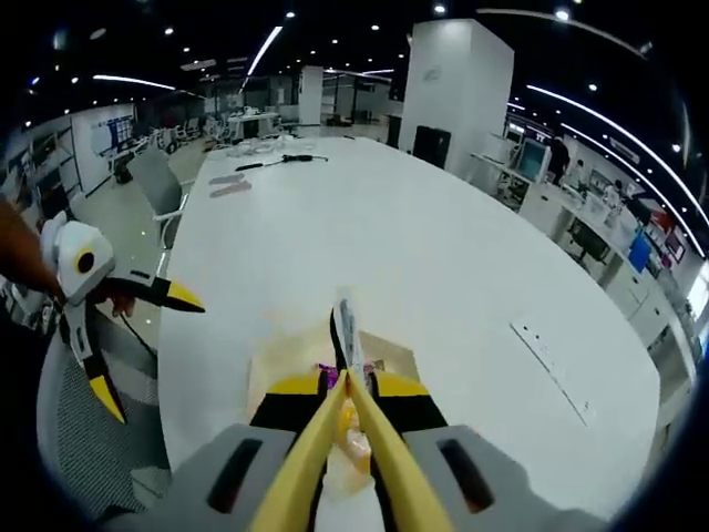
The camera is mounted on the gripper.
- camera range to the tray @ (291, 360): 27.6 centimetres.
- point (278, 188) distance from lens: 69.8 centimetres.
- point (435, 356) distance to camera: 30.6 centimetres.
